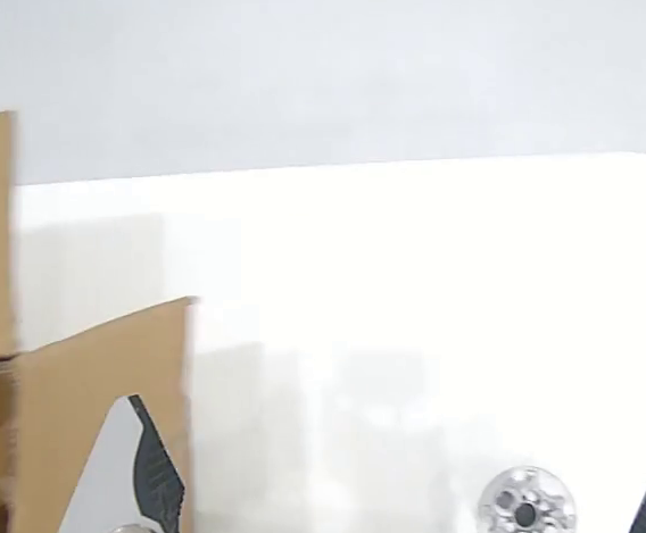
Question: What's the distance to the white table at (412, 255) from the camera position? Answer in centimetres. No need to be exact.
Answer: 40 centimeters

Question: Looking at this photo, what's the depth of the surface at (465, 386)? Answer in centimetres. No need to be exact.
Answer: 36 centimeters

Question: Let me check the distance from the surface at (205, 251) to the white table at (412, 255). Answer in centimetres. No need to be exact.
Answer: 15 centimeters

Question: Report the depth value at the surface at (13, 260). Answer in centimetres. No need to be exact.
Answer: 28 centimeters

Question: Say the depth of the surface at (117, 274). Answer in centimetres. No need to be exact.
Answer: 45 centimeters

